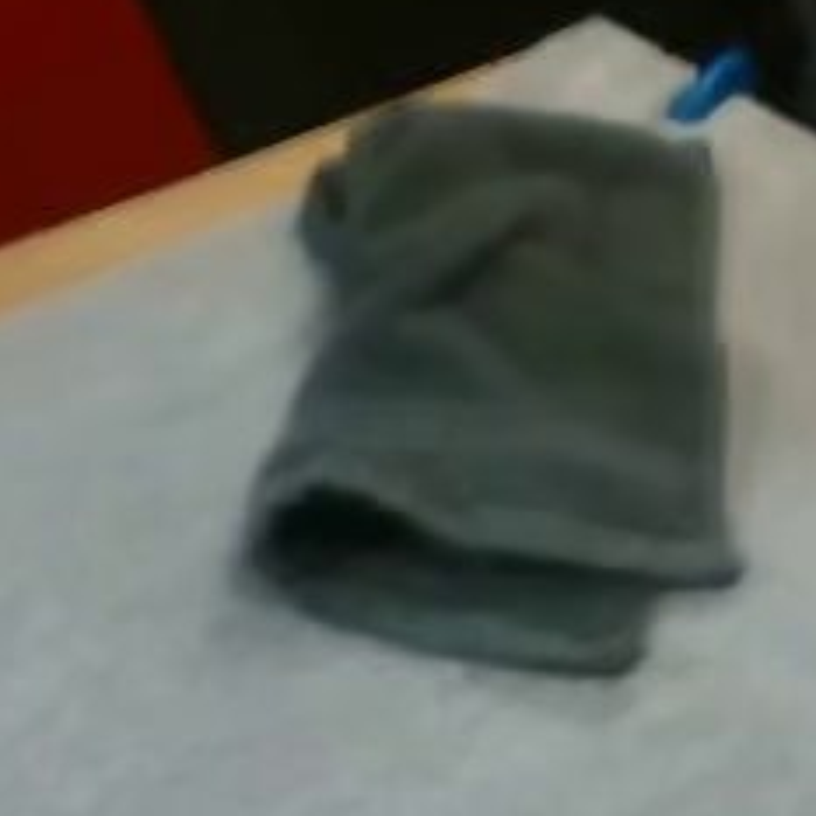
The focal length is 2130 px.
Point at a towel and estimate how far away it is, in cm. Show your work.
Pixel: (495, 471)
Edges: (315, 359), (724, 417)
Span in the image = sqrt((724 - 315)^2 + (417 - 359)^2) = 413 px
Real span: about 13.2 cm
Distance from the camera = focal length * real span / span in the image = 2130 * 13.2 / 413 = 68.1 cm
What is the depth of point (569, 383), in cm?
67.8
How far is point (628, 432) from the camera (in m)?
0.670
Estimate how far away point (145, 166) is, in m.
1.066
